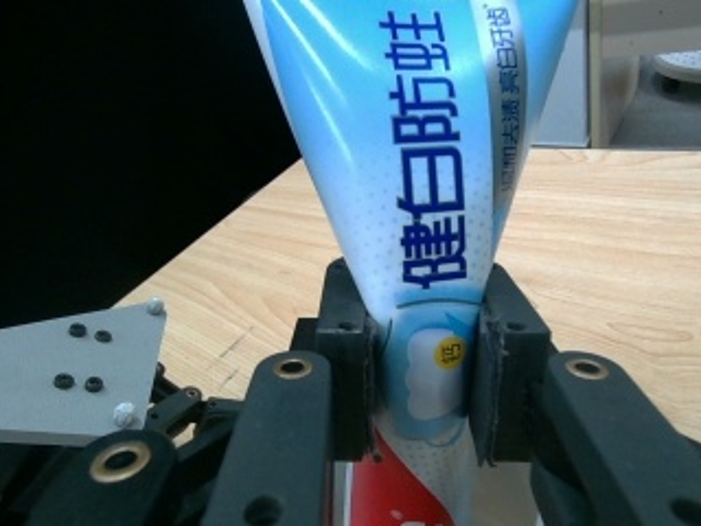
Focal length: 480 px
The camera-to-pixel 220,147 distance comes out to 1.418 m.
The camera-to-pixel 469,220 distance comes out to 0.076 m.
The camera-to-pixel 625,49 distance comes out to 1.170 m.
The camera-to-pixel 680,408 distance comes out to 0.195 m.
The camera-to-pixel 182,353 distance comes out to 0.323 m.
